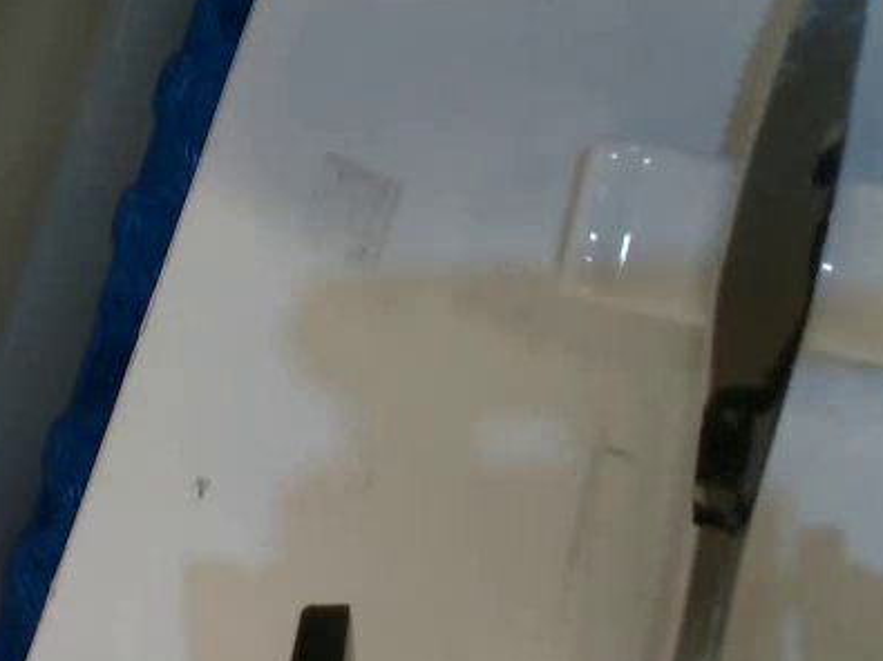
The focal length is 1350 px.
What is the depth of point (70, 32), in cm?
50.5
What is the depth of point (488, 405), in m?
0.278
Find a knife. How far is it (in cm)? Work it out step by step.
Position in the image: (792, 168)
Endpoints: (712, 349), (793, 367)
Size in pixels = √((793 - 712)² + (367 - 349)²) = 83 px
Physical size ≈ 1.4 cm
Depth = focal length · physical size / size in pixels = 1350 · 1.4 / 83 = 22.8 cm
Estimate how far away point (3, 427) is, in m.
0.620
